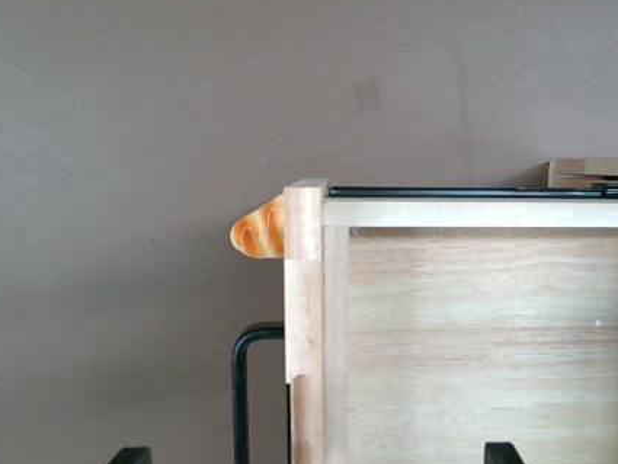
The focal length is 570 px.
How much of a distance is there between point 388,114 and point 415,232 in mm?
233

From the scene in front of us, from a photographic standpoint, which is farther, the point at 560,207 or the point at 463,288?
the point at 463,288

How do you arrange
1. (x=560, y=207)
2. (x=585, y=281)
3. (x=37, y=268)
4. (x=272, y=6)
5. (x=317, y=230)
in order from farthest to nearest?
1. (x=37, y=268)
2. (x=272, y=6)
3. (x=585, y=281)
4. (x=560, y=207)
5. (x=317, y=230)

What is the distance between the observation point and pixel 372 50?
1.794 ft

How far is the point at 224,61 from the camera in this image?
0.555 metres

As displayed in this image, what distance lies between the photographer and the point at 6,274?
1.931 ft

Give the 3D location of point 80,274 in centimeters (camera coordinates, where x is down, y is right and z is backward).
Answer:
(4.3, -22.8, -58.5)

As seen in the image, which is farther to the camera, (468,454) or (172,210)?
(172,210)

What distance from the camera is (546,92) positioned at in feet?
1.783

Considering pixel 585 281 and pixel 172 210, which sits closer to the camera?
pixel 585 281

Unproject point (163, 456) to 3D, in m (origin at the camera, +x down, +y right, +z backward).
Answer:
(0.238, -0.154, -0.605)

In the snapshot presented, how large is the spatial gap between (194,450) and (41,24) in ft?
1.476

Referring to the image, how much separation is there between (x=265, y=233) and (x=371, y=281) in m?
0.199

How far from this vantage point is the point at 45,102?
0.567 meters

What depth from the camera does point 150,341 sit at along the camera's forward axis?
591 millimetres

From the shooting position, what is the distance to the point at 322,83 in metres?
0.553

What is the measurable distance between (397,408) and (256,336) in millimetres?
120

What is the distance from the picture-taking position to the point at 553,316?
35.6 centimetres

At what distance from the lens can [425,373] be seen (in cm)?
36.3

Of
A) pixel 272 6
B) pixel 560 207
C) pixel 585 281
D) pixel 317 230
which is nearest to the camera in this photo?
pixel 317 230

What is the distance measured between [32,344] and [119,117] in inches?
9.78

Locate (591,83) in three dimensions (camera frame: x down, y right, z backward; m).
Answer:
(-0.147, 0.280, -0.540)

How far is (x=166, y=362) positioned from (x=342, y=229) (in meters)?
0.365
